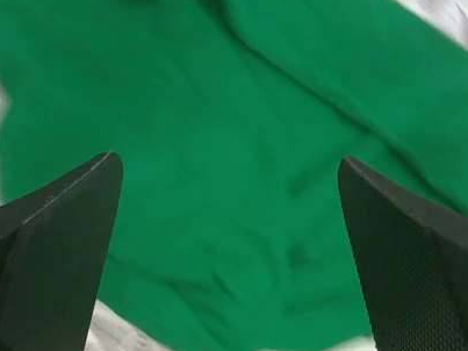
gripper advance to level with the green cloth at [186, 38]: 158 mm
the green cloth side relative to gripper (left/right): Left
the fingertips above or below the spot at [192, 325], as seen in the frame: Above
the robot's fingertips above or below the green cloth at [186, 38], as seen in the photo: Below
